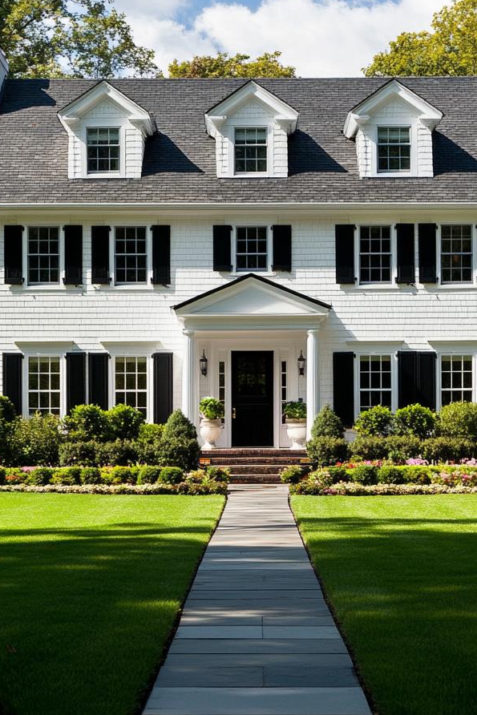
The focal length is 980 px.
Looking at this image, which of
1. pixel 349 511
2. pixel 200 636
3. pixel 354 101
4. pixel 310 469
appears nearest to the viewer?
pixel 200 636

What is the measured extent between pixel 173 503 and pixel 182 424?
15.6 feet

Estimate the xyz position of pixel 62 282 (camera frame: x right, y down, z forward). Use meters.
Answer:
(-4.27, -1.82, 23.95)

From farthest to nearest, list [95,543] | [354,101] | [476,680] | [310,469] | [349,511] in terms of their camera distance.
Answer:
[354,101]
[310,469]
[349,511]
[95,543]
[476,680]

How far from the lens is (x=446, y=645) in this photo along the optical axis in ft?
21.3

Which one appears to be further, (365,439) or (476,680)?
(365,439)

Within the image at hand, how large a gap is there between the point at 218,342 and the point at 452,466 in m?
6.90

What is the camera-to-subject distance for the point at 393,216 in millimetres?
23839

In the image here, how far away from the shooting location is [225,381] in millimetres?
24304

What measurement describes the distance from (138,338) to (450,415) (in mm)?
7619

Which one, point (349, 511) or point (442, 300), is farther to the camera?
point (442, 300)

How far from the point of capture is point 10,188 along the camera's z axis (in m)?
24.0

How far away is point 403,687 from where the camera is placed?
5.51 metres

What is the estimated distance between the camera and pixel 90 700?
537cm

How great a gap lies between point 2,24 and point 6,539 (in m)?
28.2

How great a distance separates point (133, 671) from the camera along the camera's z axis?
5896 mm

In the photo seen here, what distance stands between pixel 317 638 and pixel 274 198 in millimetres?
17820

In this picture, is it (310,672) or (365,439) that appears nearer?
(310,672)

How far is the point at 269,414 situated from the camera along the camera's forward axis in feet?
79.2

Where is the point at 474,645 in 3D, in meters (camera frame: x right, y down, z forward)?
(1.56, 1.90, 6.48)

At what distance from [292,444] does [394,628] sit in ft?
53.8

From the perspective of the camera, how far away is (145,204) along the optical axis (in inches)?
924

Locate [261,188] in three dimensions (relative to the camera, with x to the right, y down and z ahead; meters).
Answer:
(0.57, -4.12, 23.97)
